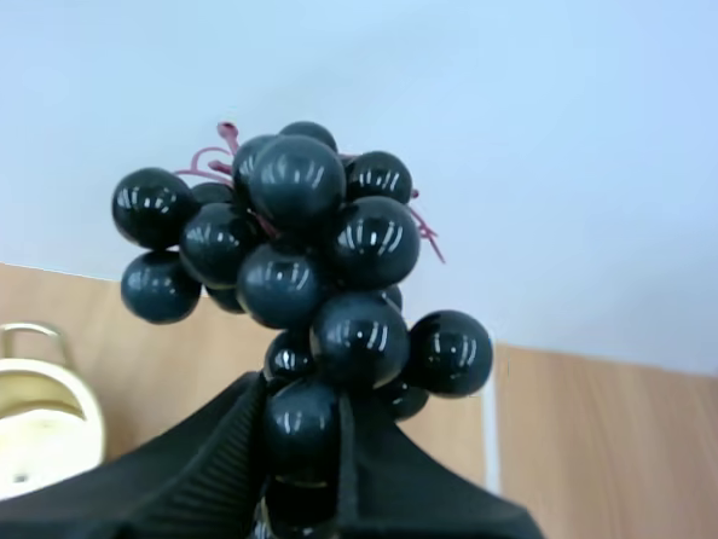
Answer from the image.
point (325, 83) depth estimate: 0.277 m
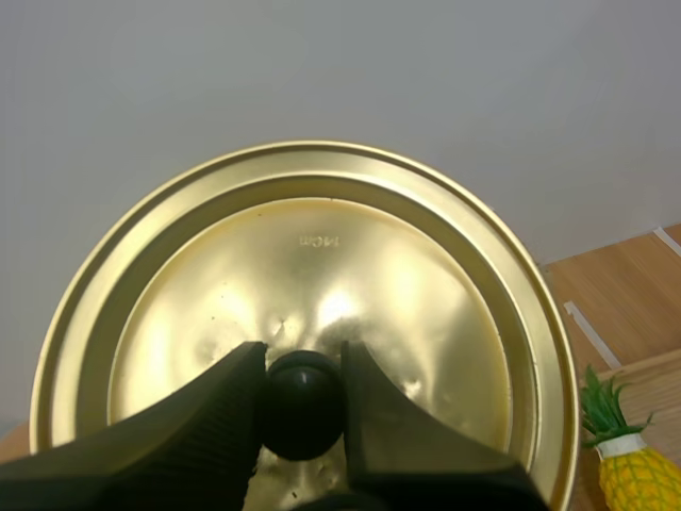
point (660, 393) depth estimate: 0.393 m
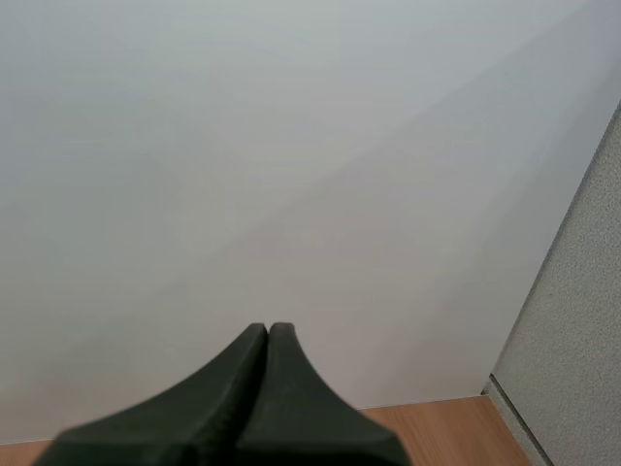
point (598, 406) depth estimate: 0.442 m
